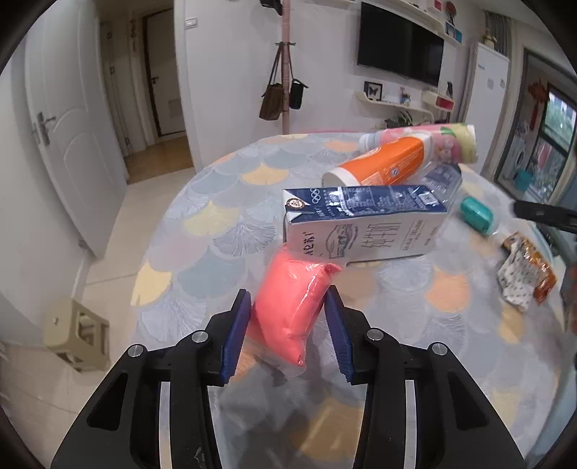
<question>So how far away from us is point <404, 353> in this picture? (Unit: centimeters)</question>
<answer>6.6 cm</answer>
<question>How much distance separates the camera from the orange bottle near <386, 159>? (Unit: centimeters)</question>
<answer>18.3 cm</answer>
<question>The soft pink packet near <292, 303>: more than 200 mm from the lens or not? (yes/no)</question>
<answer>No</answer>
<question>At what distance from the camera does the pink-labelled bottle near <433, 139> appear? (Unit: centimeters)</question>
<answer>19.0 cm</answer>
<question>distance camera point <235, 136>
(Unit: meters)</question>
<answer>1.578 m</answer>
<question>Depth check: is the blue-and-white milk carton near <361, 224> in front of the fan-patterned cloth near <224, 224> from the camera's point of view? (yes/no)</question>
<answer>Yes</answer>
